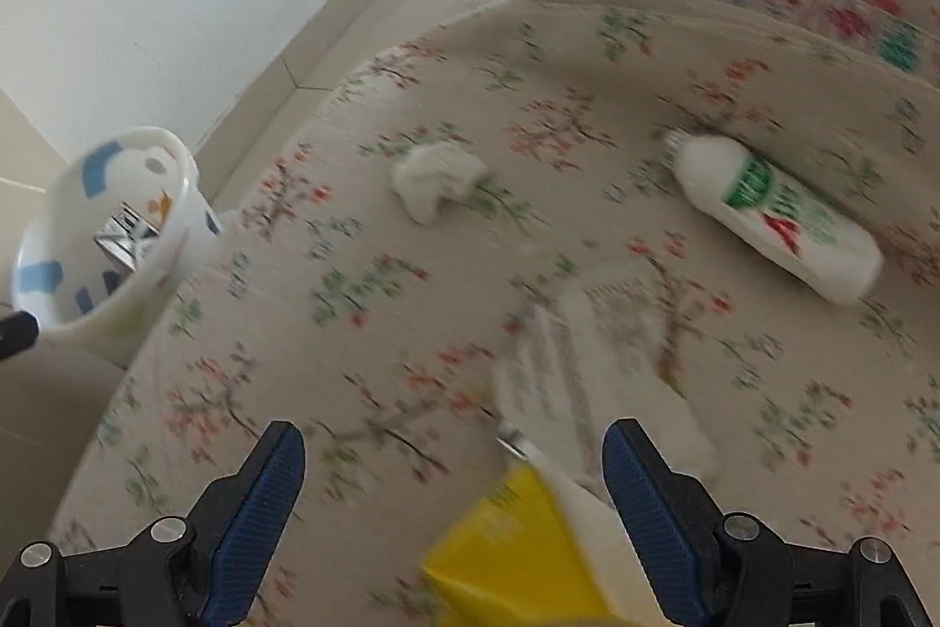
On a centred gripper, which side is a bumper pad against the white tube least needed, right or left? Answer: Left
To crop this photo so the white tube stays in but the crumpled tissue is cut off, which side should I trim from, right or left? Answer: Left
